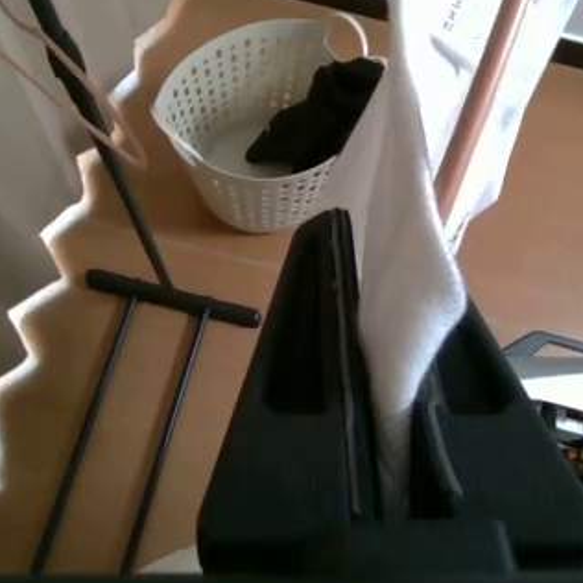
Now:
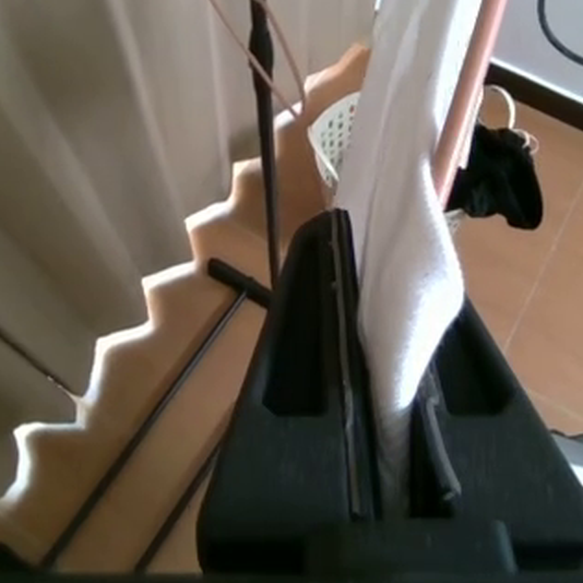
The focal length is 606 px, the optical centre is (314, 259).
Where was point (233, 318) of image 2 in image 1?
[131, 327]
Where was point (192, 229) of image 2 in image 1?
[51, 241]
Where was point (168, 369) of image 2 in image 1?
[76, 402]
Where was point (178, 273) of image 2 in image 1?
[48, 295]
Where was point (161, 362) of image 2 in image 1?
[64, 395]
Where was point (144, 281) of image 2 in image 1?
[11, 314]
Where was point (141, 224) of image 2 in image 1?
out of view
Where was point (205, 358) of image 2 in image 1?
[112, 378]
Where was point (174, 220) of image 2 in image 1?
[29, 243]
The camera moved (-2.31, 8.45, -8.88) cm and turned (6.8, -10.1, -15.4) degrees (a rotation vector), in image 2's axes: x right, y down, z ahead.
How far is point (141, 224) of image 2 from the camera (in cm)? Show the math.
In image 1: out of view, so can't triangulate
Estimated depth ≈ 132.5 cm
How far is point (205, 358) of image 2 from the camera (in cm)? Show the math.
In image 1: (112, 378)
Lens distortion: small
Without the rotation = (112, 378) rotated by (-6.8, 10.1, 15.4) degrees = (188, 403)
Shift in y = 403 - 358 = 45 px
Pixels from centre = 403 - 259 = 144 px
Depth = (focal length · move down - pixels from centre · move ahead) / shift = (606 · 8.45 - 144 · (-8.88)) / 45 = (5120.7 - (-1278.72)) / 45 = 6399.42 / 45 = 142.2 cm
